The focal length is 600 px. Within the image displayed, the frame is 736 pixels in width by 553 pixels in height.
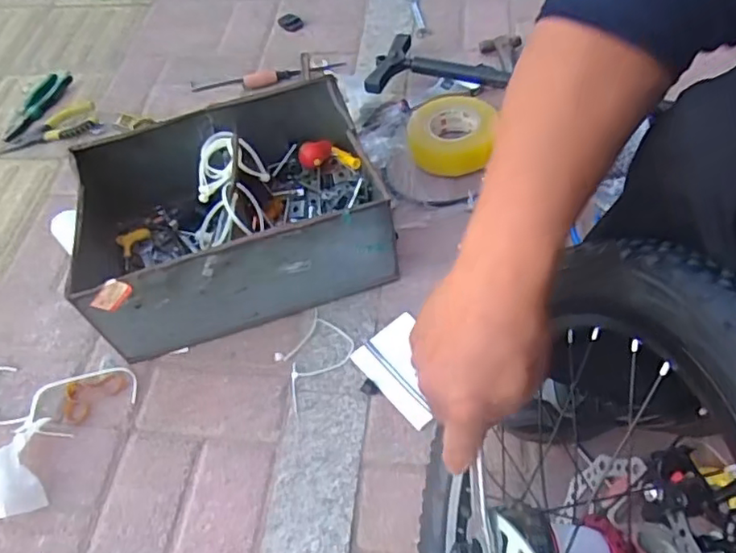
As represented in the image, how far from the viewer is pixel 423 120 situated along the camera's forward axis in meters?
0.98

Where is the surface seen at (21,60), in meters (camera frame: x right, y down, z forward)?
(-0.727, -0.452, 1.256)

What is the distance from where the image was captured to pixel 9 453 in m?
0.72

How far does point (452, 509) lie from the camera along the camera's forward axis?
58.2 centimetres

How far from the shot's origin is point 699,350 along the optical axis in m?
0.31

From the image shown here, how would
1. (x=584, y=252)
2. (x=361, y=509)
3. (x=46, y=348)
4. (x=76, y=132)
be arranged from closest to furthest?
(x=584, y=252)
(x=361, y=509)
(x=46, y=348)
(x=76, y=132)

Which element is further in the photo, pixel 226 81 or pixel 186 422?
pixel 226 81

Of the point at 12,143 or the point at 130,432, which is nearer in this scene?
the point at 130,432

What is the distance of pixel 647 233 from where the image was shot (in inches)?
15.63

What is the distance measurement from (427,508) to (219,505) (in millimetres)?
259

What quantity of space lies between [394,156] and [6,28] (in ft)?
3.13

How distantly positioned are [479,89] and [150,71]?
2.318 feet

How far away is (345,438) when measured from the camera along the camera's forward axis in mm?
748

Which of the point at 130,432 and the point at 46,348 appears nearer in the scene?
the point at 130,432

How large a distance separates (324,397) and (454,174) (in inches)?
15.91

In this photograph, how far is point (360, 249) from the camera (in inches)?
30.68

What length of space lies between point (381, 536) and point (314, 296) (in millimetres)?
322

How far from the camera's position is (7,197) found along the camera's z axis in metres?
1.04

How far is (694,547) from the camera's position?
375 millimetres

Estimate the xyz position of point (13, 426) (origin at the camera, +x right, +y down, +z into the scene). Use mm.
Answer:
(-463, 196, 783)

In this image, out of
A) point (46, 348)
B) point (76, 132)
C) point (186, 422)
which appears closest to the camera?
point (186, 422)

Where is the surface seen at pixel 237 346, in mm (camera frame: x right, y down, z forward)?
(-181, 96, 830)

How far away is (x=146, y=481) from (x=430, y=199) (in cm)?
55.7
